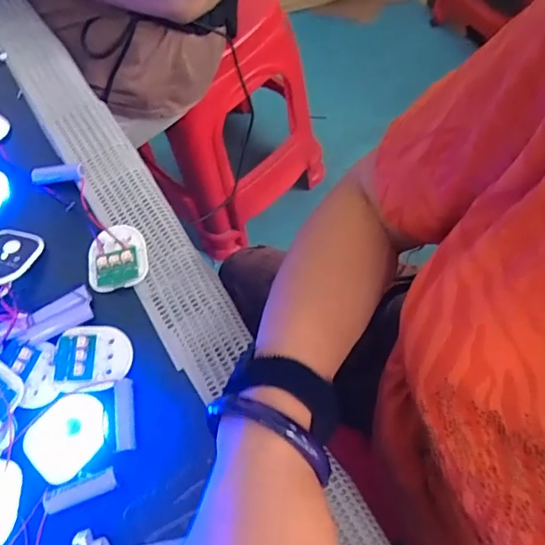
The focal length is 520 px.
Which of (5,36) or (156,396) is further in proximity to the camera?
(5,36)

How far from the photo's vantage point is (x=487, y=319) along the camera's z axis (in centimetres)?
25.7

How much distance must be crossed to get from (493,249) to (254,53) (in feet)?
2.44

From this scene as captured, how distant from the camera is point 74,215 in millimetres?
452

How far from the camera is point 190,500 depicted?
0.34 m

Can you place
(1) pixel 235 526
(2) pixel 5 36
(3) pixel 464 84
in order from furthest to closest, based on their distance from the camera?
(2) pixel 5 36, (3) pixel 464 84, (1) pixel 235 526

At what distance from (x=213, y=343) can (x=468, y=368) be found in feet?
0.61

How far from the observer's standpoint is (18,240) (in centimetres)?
42.9

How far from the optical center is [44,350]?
0.39m

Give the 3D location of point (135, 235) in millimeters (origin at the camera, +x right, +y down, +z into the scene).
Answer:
(-116, -31, 429)

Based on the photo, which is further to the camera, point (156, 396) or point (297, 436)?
point (156, 396)

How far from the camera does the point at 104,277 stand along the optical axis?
410 millimetres

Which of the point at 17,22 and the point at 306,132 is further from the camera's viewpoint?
the point at 306,132

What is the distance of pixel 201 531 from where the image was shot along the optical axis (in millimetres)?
245

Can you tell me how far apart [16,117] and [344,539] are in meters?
0.48

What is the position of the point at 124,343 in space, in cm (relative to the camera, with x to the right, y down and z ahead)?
(-11.4, 5.4, 39.0)

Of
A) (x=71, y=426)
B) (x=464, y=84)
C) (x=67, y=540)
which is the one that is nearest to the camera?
(x=464, y=84)

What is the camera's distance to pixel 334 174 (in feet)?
4.74

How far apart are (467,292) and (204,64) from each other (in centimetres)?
56.6

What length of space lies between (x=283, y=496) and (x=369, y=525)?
116 mm

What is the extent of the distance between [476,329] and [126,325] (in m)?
0.25

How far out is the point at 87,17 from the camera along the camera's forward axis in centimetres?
60.5

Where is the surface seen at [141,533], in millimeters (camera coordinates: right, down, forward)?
(-85, 169, 333)
